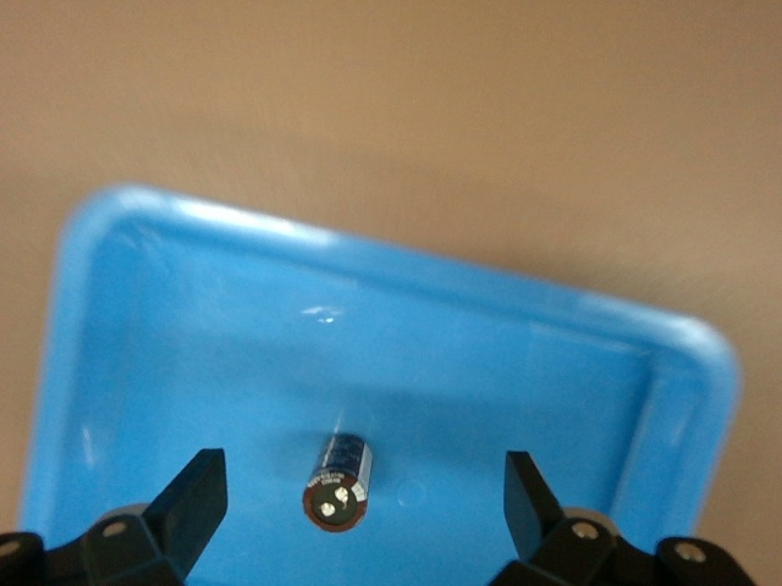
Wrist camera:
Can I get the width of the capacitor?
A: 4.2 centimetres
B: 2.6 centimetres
B

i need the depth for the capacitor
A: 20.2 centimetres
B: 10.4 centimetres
A

